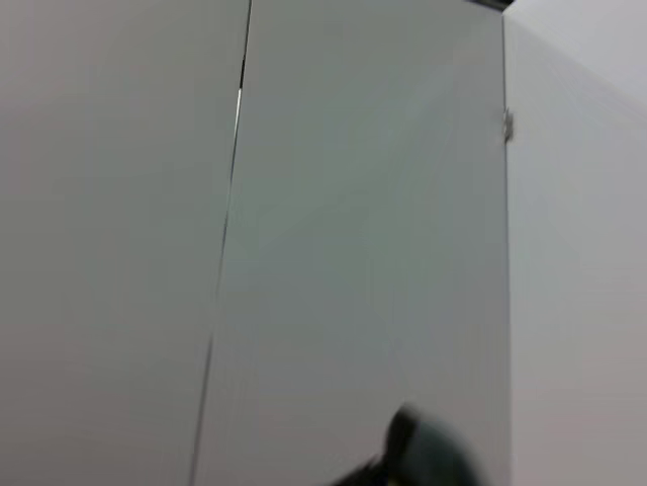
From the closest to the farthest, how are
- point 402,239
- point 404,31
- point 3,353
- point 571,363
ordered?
1. point 3,353
2. point 571,363
3. point 402,239
4. point 404,31

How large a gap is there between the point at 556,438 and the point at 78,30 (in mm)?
726

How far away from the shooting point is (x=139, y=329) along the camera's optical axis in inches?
25.71

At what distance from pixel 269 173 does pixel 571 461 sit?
1.555 ft

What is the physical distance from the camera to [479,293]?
80.2 cm

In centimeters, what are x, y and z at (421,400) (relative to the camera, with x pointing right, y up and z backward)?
(10.8, -18.5, -73.2)

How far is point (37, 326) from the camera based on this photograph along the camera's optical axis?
62.2cm

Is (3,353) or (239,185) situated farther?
(239,185)

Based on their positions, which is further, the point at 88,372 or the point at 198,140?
the point at 198,140

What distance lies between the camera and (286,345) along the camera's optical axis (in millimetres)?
700

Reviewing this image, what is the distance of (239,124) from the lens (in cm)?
76.3

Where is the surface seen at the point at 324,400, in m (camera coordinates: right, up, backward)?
(-0.007, -0.176, -0.694)

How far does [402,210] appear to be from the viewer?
802 millimetres

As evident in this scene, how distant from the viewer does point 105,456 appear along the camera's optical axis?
60.6 cm

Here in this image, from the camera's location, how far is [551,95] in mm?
835

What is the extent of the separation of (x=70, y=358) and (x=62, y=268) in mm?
95

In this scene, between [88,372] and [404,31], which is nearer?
[88,372]

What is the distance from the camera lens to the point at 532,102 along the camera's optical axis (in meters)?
0.867

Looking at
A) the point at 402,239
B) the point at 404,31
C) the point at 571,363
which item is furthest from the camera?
the point at 404,31

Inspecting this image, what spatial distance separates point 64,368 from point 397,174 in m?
0.461

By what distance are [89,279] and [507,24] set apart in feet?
2.370

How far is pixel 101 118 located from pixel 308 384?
385 millimetres

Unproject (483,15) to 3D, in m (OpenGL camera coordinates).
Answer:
(0.238, 0.355, -0.958)
